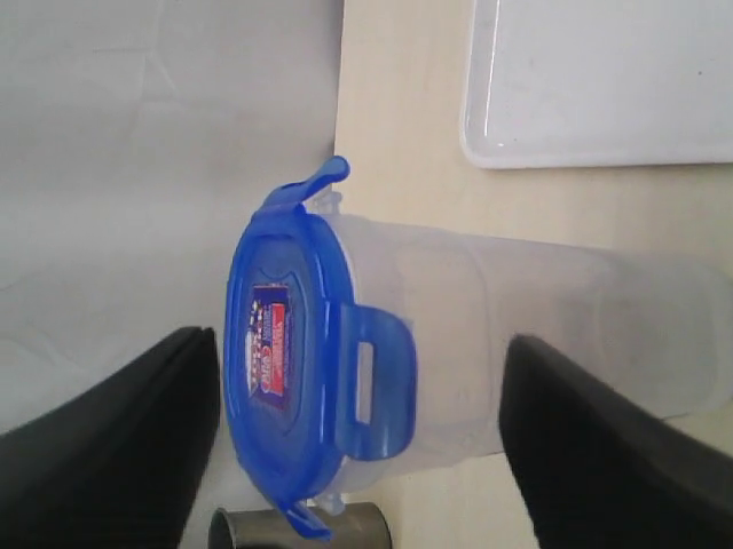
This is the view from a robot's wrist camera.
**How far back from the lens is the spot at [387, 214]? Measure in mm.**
Estimated at 484 millimeters.

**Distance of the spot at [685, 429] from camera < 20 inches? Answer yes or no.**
yes

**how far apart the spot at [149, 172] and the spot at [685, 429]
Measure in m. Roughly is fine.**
That's roughly 0.43 meters.

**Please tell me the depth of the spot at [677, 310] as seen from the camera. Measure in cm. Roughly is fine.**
21 centimeters from the camera.

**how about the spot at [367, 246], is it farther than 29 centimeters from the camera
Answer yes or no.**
no

